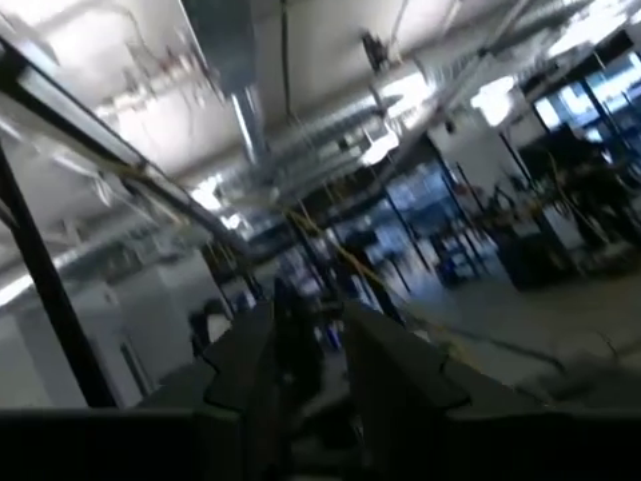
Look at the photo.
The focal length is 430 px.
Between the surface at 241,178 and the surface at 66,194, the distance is 1.93 m.
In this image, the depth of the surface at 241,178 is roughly 5.07 m.
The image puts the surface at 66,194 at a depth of 3.82 m.
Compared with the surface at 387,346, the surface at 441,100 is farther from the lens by 5.16 m.
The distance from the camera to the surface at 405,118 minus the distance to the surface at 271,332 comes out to 5.34 m.
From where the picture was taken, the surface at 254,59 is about 3.00 m away.
